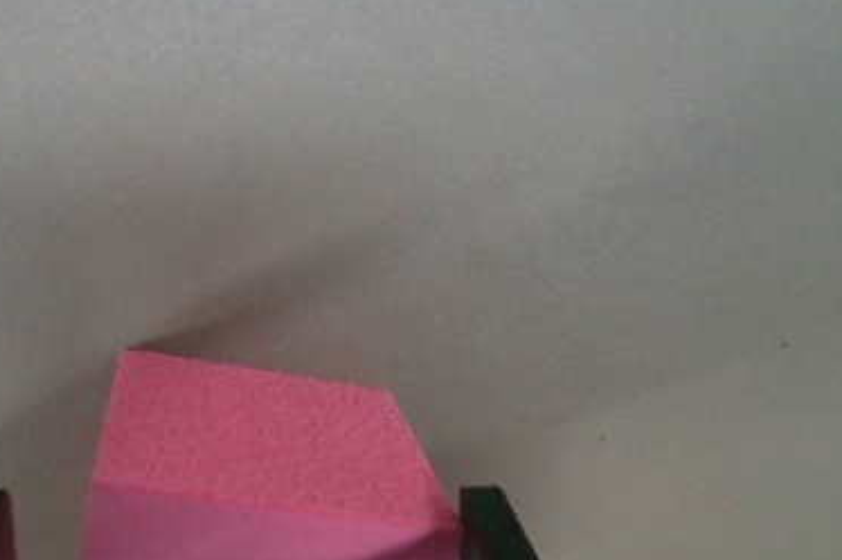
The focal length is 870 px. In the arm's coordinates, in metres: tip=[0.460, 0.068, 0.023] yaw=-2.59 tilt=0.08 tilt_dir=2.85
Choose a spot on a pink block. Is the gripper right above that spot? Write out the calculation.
Pink block: at (257, 552)
Where the gripper would land: (238, 509)
Offset right in the picture ≈ 0.003 m
Offset up in the picture ≈ 0.009 m, ignoring height (the point only appears below the landing spot because of the viewpoint)
Picture right, in the arm's axes = (cos(yaw), sin(yaw)) = (cos(-2.59), sin(-2.59)) = (-0.852, -0.524)
Picture up, in the arm's axes = (-sin(yaw), cos(yaw)) = (0.524, -0.852)
Move = offset right × picture right + offset up × picture up = 0.003 × (-0.852, -0.524) + 0.009 × (0.524, -0.852) = (0.002, -0.009) m
New position = tip + move = (0.460, 0.068) + (0.002, -0.009) = (0.462, 0.059) m
Distance to move = √(0.002² + (-0.009)²) = 0.009 m
Lined up (within 0.02 m)? 0.009 < 0.02, so yes
